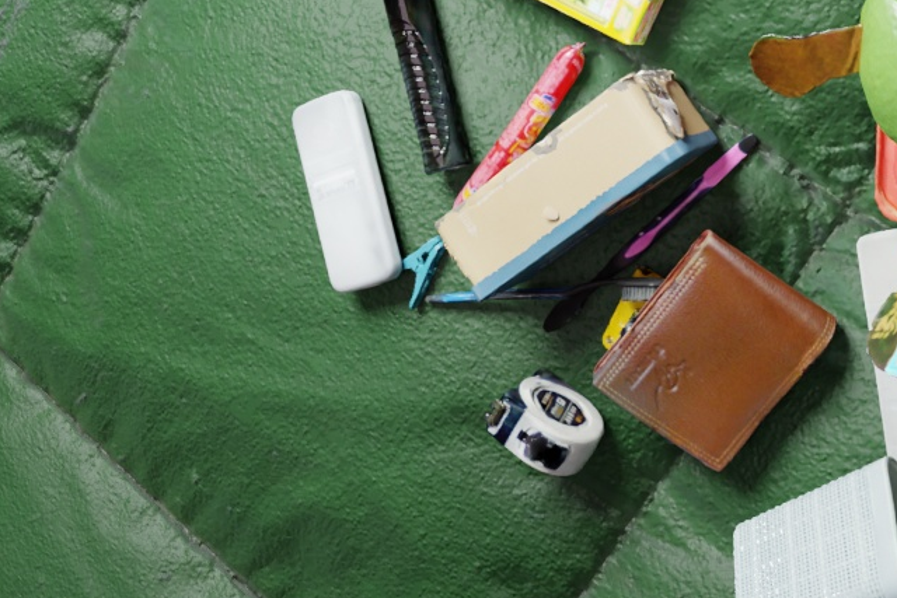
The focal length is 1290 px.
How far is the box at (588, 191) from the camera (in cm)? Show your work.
Edge pixels: (453, 262), (690, 97)
Physical size ≈ 17.8 cm
Apparent size = √((690 − 453)² + (262 − 97)²) = 289 px
Depth = focal length × physical size / apparent size = 1290 × 17.8 / 289 = 79.5 cm
